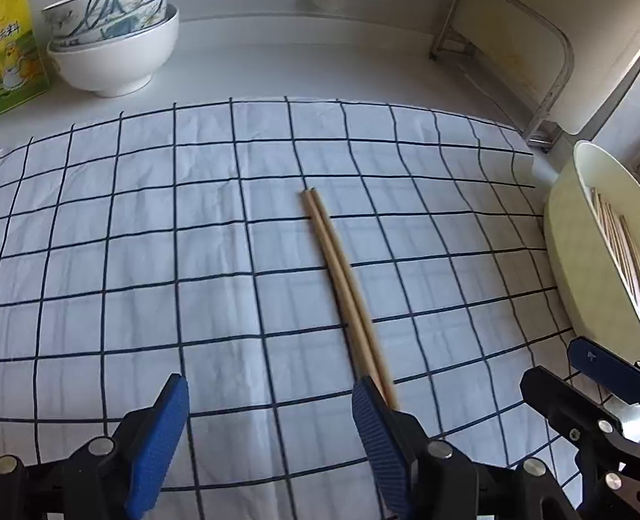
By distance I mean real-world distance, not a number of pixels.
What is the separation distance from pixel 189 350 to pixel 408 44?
503mm

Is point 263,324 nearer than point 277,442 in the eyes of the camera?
No

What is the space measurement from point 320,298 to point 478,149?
0.235 meters

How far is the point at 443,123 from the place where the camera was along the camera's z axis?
301mm

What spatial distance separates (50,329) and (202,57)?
33.6cm

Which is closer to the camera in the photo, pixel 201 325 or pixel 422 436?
pixel 422 436

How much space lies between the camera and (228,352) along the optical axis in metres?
0.173

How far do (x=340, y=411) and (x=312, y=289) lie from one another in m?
0.073

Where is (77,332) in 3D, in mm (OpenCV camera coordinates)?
(-138, 40, 158)

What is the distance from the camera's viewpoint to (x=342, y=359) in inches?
7.31

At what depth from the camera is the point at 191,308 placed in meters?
0.181

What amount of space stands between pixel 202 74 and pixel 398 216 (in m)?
0.255

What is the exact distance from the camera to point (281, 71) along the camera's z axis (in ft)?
1.117

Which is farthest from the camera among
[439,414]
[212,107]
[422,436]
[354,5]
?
[354,5]

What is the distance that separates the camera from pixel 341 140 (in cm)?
27.6

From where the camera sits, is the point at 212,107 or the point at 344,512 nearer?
the point at 344,512

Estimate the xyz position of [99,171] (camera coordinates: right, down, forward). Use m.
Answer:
(-0.164, -0.072, 0.215)

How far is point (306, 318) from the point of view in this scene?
0.194 meters

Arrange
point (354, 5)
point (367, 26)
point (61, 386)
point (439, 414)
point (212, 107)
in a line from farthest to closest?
1. point (367, 26)
2. point (354, 5)
3. point (212, 107)
4. point (439, 414)
5. point (61, 386)

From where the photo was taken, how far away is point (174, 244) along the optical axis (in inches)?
7.87

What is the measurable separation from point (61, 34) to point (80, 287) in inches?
8.85

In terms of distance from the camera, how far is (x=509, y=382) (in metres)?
0.200

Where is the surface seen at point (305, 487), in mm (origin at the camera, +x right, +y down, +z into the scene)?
(-4, 113, 145)
